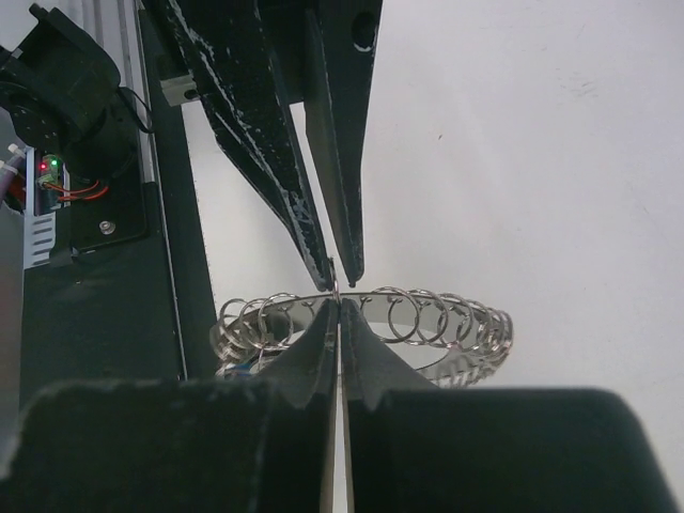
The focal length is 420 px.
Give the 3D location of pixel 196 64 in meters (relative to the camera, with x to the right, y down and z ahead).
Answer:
(-0.047, -0.062, 0.131)

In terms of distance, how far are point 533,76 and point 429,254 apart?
28.3 cm

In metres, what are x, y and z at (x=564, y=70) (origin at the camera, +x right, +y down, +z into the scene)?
(0.273, -0.237, 0.508)

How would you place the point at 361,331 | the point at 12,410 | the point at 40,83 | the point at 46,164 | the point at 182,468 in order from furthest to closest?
the point at 46,164 → the point at 12,410 → the point at 40,83 → the point at 361,331 → the point at 182,468

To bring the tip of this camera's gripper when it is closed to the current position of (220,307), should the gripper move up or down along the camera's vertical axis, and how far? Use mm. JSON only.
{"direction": "down", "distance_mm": 23}

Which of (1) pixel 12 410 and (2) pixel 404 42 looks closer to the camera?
(1) pixel 12 410

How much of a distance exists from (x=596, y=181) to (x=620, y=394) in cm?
22.1

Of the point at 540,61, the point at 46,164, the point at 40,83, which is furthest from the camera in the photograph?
the point at 540,61

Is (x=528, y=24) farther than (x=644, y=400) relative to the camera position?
Yes

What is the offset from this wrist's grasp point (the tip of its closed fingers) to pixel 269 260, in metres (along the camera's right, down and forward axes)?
(-0.068, -0.020, 0.247)

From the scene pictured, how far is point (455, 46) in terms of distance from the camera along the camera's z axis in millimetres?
520

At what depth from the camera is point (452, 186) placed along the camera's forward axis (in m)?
0.434

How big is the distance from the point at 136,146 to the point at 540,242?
1.381 feet

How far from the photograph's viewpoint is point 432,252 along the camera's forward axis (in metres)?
0.402

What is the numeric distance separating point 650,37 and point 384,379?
26.57 inches

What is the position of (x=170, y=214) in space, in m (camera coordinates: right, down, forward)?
(-0.173, -0.048, 0.416)

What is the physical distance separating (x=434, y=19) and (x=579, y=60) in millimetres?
189

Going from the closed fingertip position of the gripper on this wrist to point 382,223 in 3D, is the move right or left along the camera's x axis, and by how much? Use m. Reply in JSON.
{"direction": "right", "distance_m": 0.040}

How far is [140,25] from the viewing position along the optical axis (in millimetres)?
528

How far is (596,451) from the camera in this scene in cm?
3.0

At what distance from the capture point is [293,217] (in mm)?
135

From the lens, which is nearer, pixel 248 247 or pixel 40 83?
pixel 40 83

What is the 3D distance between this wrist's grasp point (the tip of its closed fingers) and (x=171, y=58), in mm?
110

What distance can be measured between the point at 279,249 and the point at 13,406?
25.3 cm

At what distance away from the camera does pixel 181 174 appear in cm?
43.6

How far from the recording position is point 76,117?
0.322 m

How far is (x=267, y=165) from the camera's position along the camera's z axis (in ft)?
0.409
